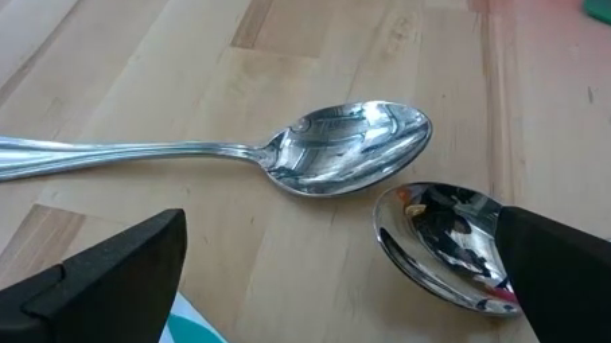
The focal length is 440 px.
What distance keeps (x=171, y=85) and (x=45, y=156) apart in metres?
0.058

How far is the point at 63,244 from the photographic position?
153mm

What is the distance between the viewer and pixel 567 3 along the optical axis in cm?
21.2

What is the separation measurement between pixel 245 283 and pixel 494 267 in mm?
76

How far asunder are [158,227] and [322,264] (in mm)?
66

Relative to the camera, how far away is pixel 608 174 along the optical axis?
0.159 meters

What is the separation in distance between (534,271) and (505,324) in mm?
48

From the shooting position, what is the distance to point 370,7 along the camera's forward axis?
0.216m

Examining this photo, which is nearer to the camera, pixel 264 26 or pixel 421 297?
pixel 421 297

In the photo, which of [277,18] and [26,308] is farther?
[277,18]

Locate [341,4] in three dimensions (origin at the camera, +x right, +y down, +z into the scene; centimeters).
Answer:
(1.8, -8.5, 21.8)

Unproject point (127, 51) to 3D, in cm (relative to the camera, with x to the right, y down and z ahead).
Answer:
(-8.6, -5.8, 20.5)

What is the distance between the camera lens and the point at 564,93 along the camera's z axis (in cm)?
18.1

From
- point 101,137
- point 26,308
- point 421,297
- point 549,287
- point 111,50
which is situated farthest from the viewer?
point 111,50

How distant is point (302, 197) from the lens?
159 mm

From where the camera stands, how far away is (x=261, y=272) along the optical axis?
14.4 cm

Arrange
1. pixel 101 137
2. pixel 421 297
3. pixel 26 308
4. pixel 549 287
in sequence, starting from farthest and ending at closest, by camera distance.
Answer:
pixel 101 137
pixel 421 297
pixel 549 287
pixel 26 308

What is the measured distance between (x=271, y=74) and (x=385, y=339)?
11.8 centimetres

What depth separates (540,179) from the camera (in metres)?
0.159

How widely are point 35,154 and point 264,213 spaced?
0.096m

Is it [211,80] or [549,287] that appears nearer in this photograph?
[549,287]

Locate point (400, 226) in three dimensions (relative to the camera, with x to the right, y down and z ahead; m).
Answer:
(0.029, 0.017, 0.135)

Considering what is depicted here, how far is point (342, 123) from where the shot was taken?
155 mm
